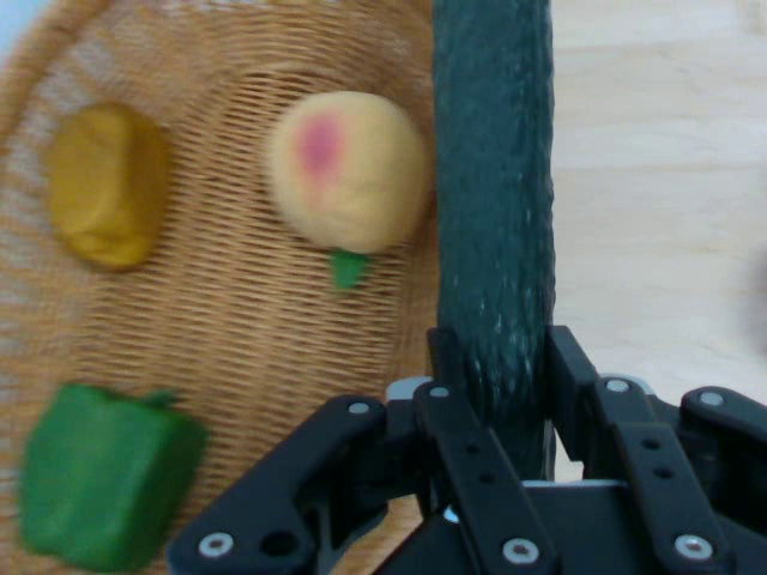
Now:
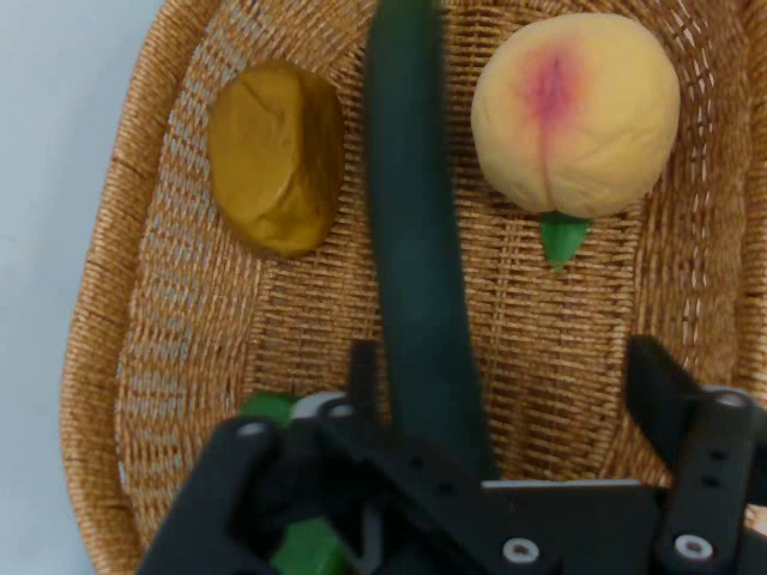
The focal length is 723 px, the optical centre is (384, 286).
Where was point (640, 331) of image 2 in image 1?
[402, 346]
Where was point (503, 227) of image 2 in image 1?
[299, 257]
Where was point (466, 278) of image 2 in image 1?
[266, 298]
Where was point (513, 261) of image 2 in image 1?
[305, 286]
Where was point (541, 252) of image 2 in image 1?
[327, 280]
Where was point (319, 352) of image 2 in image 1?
[140, 356]
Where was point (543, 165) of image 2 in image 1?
[314, 208]
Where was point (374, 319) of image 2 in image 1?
[190, 329]
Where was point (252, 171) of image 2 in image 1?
[81, 195]
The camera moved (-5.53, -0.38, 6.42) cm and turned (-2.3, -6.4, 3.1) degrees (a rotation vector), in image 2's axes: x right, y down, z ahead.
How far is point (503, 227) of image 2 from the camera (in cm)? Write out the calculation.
Match in image 1: (299, 257)
Lens distortion: small
Without the rotation = (299, 257) rotated by (2.3, 6.4, -3.1) degrees = (378, 231)
Shift in x = 378 - 503 = -125 px
Pixels from centre = 378 - 384 = -6 px
Depth = (focal length * move right - pixels from centre * move ahead) / shift = (723 * (-5.53) - (-6) * 6.42) / (-125) = (-3998.19 - (-38.52)) / (-125) = -3959.67 / (-125) = 31.7 cm
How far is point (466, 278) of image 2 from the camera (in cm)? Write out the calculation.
Match in image 1: (266, 298)
Lens distortion: small
Without the rotation = (266, 298) rotated by (2.3, 6.4, -3.1) degrees = (348, 273)
Shift in x = 348 - 466 = -118 px
Pixels from centre = 348 - 384 = -36 px
Depth = (focal length * move right - pixels from centre * move ahead) / shift = (723 * (-5.53) - (-36) * 6.42) / (-118) = (-3998.19 - (-231.12)) / (-118) = -3767.07 / (-118) = 31.9 cm
